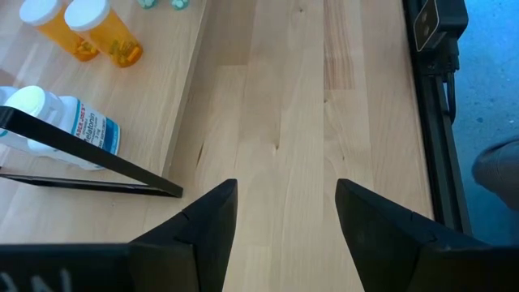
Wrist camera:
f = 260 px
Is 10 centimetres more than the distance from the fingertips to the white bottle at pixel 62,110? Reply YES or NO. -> NO
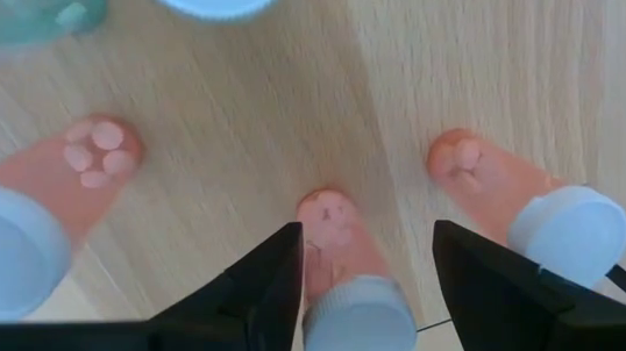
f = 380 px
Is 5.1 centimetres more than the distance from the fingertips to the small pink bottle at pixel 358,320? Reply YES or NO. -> YES
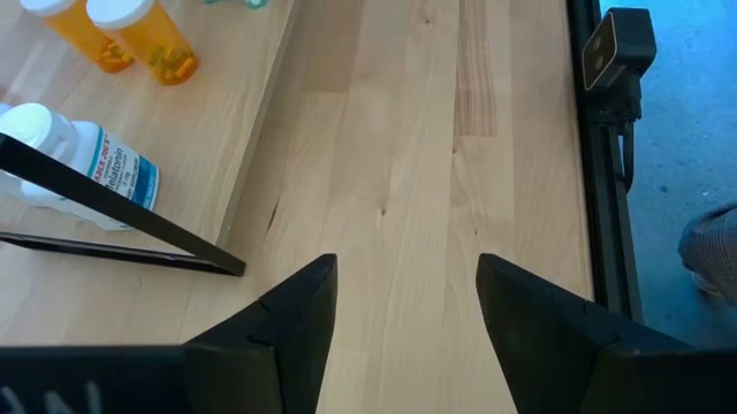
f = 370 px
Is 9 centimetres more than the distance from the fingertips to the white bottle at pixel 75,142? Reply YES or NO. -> NO
